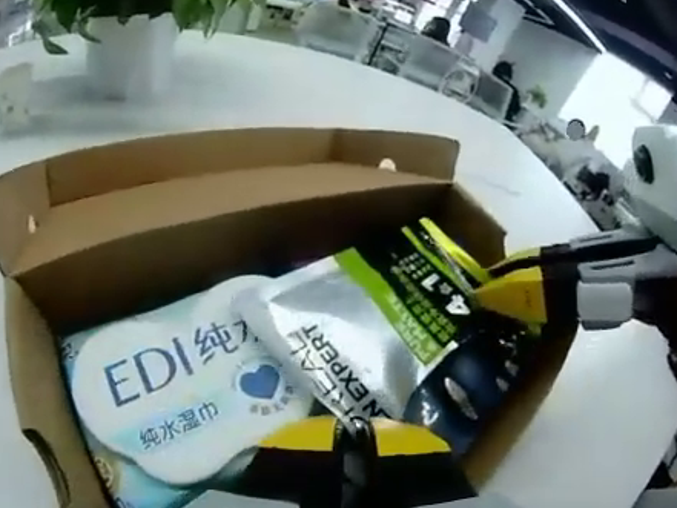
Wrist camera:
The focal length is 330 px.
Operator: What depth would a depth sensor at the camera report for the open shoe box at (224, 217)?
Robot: 13.8 centimetres.
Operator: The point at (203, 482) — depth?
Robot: 8.7 centimetres.
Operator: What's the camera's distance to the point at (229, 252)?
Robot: 15.2 centimetres.
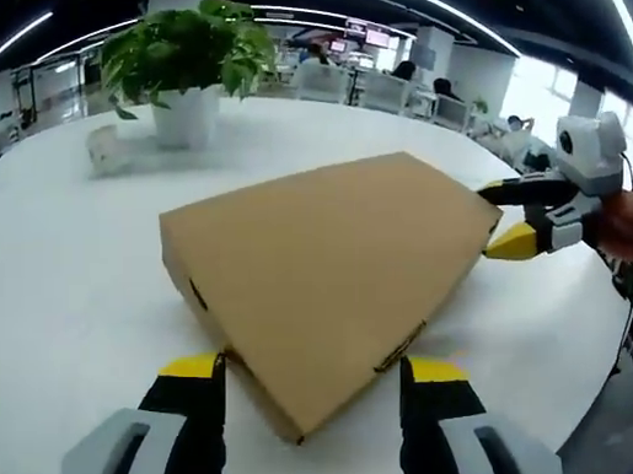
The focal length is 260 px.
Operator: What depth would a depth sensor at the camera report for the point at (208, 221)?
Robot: 15.4 centimetres.
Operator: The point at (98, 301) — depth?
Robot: 17.8 centimetres.
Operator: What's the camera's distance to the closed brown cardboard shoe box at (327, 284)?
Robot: 13.4 centimetres.
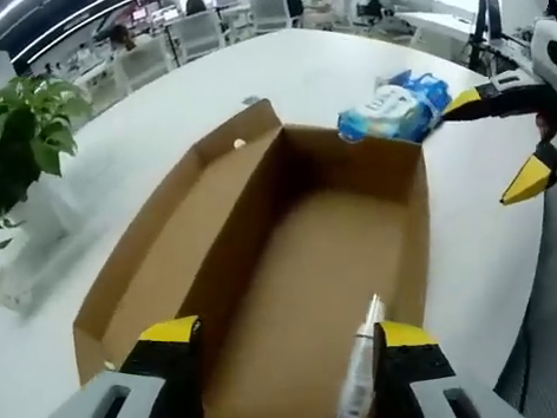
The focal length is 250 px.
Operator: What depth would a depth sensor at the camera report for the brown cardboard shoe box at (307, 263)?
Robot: 25.1 centimetres.
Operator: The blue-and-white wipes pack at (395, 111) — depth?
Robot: 30.2 centimetres.
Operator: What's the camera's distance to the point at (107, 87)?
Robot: 309.2 centimetres.
